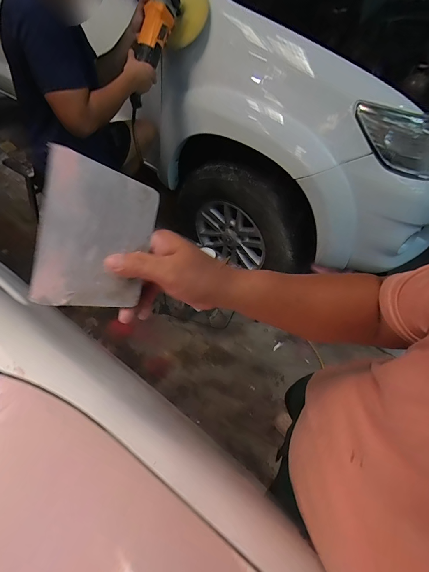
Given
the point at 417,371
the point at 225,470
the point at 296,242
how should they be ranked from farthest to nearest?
1. the point at 296,242
2. the point at 225,470
3. the point at 417,371

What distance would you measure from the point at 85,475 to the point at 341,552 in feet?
0.942

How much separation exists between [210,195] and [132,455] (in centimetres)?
142.8

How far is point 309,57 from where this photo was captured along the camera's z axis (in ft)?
3.842

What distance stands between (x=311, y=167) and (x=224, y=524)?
118.5 centimetres

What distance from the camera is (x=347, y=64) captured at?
3.465 feet

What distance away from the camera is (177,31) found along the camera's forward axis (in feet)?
3.804

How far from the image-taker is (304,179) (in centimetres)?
124.5

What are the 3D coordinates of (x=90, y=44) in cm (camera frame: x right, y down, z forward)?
(-46.7, -90.7, 115.6)

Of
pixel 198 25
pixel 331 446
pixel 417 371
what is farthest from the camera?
pixel 198 25

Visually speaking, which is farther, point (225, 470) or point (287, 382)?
point (287, 382)

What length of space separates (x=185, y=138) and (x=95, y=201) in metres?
1.363

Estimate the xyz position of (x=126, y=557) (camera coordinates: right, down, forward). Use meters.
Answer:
(-0.090, 0.279, 0.312)

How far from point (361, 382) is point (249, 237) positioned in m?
1.341

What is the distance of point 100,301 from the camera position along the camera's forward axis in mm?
300

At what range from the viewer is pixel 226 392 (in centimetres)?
160.2

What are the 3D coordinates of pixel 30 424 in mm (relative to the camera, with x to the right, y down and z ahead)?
(-213, 160, 352)

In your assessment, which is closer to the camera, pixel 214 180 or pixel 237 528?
pixel 237 528

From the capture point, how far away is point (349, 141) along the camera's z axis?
113.7 centimetres

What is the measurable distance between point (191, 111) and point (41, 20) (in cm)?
60.0

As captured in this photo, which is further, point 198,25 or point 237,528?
point 198,25

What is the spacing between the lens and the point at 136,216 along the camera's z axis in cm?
28.9

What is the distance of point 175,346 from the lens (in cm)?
169.3
